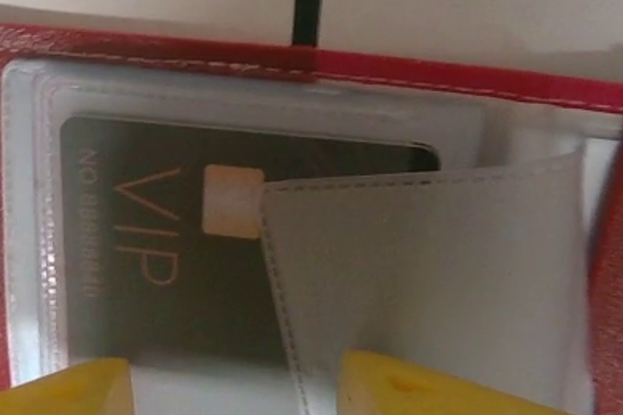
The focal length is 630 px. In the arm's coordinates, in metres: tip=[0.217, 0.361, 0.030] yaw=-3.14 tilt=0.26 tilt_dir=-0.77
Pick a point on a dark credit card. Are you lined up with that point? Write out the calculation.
Dark credit card: at (141, 230)
Where the gripper would land: (240, 366)
Error right in the picture ~ -0.015 m
Error up in the picture ~ 0.023 m
Picture right, in the arm's axes = (cos(yaw), sin(yaw)) = (cos(-3.14), sin(-3.14)) = (-1.000, -0.002)
Picture up, in the arm's axes = (-sin(yaw), cos(yaw)) = (0.002, -1.000)
Move = error right * picture right + error up * picture up = -0.015 * (-1.000, -0.002) + 0.023 * (0.002, -1.000) = (0.015, -0.023) m
New position = tip + move = (0.217, 0.361) + (0.015, -0.023) = (0.232, 0.338) m
Distance to move = sqrt(0.015**2 + (-0.023)**2) = 0.027 m
Lined up (within 0.02 m)? 0.027 >= 0.02, so no
